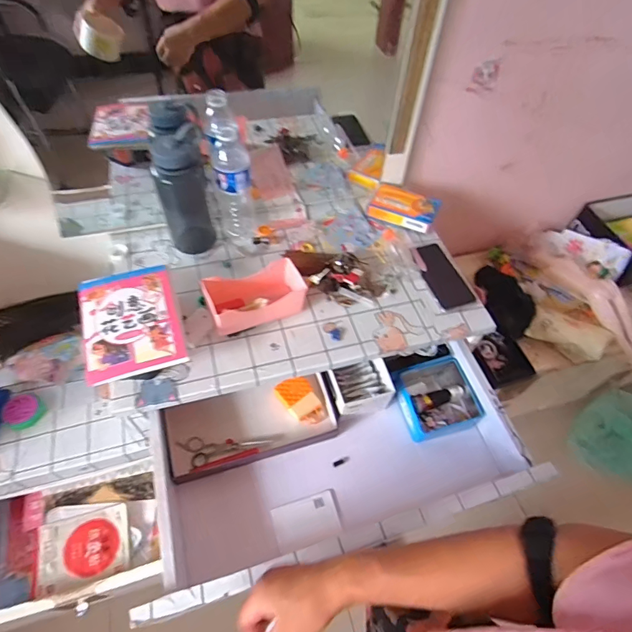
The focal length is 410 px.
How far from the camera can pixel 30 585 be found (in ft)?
2.484

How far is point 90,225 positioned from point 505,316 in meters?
1.183

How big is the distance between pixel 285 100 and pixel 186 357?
1133 millimetres

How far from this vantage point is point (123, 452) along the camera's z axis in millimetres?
760

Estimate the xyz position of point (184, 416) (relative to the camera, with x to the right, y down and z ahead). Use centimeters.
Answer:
(-22.8, 17.4, 72.0)

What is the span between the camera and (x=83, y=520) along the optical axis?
0.794 metres

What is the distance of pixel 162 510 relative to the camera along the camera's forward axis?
0.585 m

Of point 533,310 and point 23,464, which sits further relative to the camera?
point 533,310

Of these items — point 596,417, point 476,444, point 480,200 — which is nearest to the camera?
point 476,444

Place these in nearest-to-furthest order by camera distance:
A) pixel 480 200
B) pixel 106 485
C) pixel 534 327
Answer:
pixel 106 485
pixel 534 327
pixel 480 200

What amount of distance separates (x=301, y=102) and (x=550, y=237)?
940 millimetres

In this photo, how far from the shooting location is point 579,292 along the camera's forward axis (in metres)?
1.139

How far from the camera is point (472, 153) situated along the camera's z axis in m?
1.166

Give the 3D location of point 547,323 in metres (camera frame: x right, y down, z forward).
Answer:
(0.602, 0.020, 1.077)

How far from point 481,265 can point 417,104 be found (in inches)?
24.73

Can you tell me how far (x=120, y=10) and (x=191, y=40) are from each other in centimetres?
38.7

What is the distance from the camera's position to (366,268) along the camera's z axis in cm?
80.2

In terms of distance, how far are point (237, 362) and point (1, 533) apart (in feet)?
1.946

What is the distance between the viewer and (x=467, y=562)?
0.355 meters

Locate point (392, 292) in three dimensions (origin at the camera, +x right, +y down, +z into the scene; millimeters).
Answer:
(143, -45, 771)

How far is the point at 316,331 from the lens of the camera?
708mm

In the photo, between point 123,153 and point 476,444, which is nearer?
point 476,444

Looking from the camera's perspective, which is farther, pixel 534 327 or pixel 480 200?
pixel 480 200
